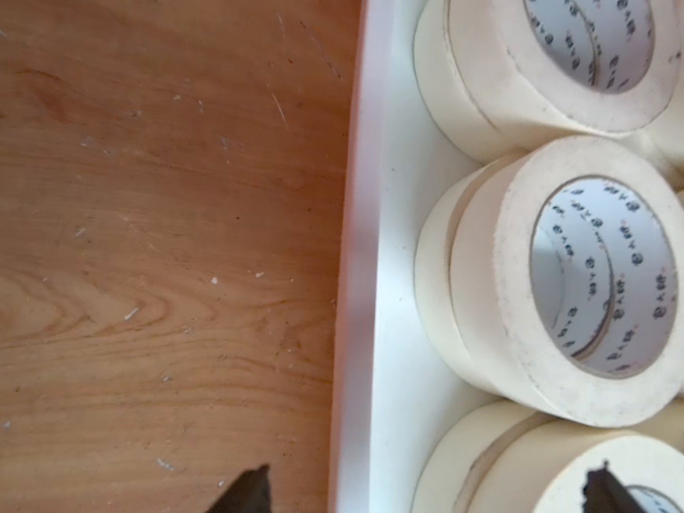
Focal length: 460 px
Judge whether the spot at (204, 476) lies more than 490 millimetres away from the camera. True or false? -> false
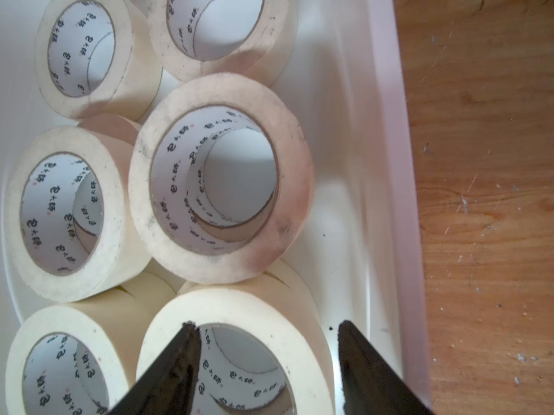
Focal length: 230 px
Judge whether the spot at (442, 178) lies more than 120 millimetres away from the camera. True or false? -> true
